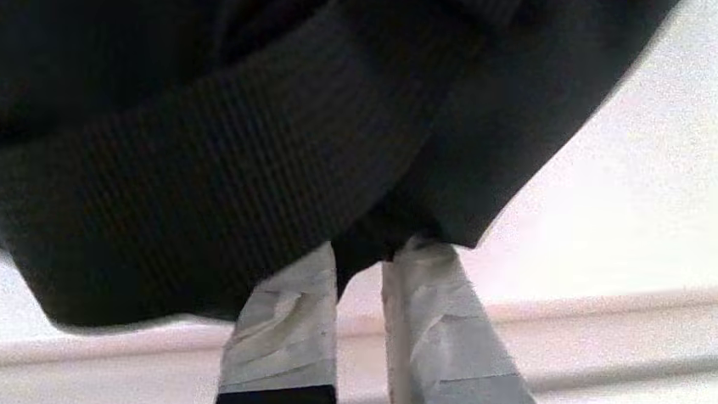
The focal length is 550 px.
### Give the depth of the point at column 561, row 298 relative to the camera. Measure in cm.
approximately 22.2 cm

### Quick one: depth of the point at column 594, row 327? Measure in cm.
approximately 22.6 cm

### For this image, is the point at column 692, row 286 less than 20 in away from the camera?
yes

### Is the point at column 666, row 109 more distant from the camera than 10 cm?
yes

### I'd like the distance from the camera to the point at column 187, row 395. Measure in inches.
approximately 6.9 in

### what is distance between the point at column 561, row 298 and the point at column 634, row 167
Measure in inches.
approximately 2.4 in

